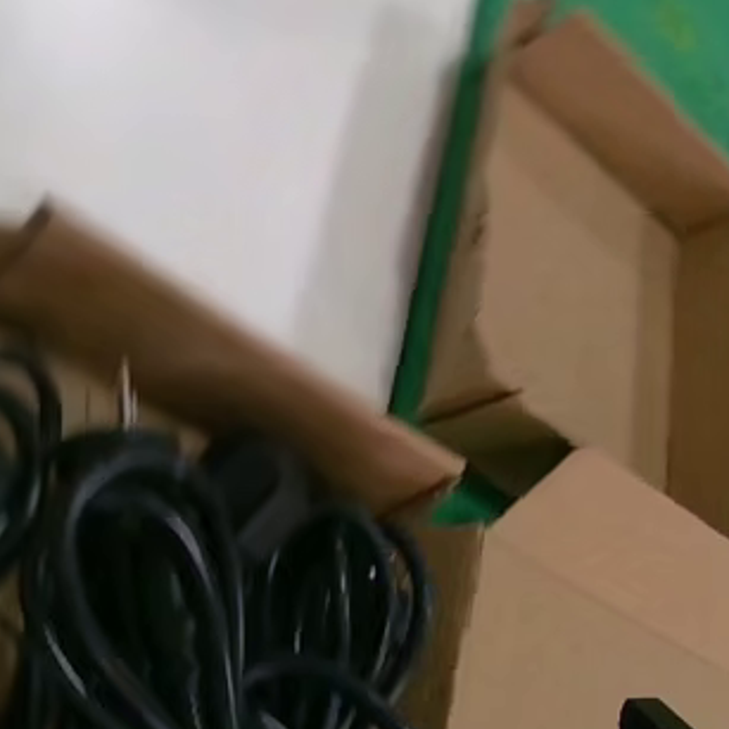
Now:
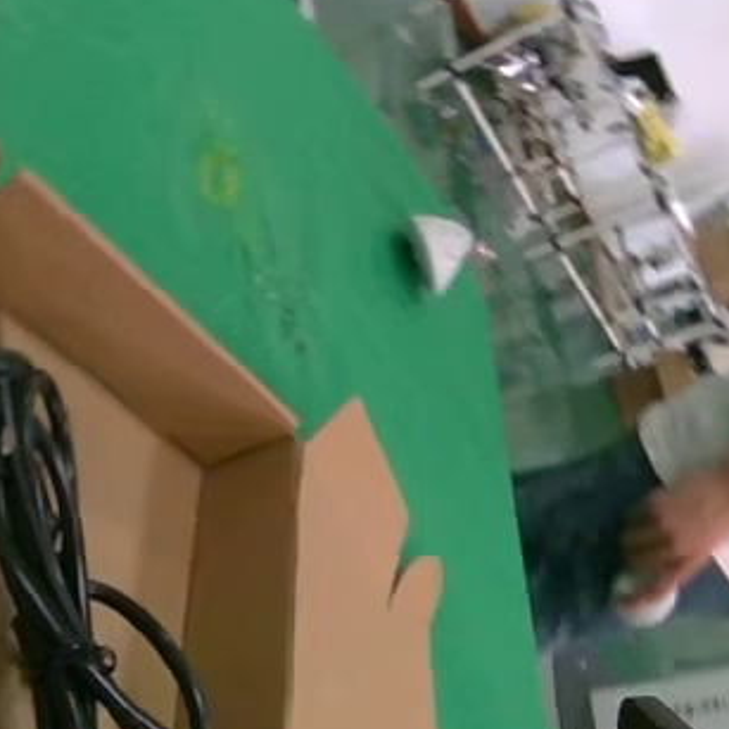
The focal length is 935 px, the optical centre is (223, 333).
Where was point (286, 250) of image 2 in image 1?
[728, 87]
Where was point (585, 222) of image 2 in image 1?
out of view
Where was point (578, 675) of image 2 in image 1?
out of view
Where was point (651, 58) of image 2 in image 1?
out of view
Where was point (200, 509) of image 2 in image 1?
[678, 266]
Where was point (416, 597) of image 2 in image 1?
out of view
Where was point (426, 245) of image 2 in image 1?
out of view
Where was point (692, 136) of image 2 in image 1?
out of view
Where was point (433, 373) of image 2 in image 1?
out of view
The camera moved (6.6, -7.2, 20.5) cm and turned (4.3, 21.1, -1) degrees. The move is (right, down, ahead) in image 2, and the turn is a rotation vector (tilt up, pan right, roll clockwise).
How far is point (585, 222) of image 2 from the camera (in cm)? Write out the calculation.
In image 1: out of view, so can't triangulate
Depth: about 504.2 cm
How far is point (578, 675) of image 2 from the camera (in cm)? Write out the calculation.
In image 1: out of view, so can't triangulate
Depth: about 228.2 cm
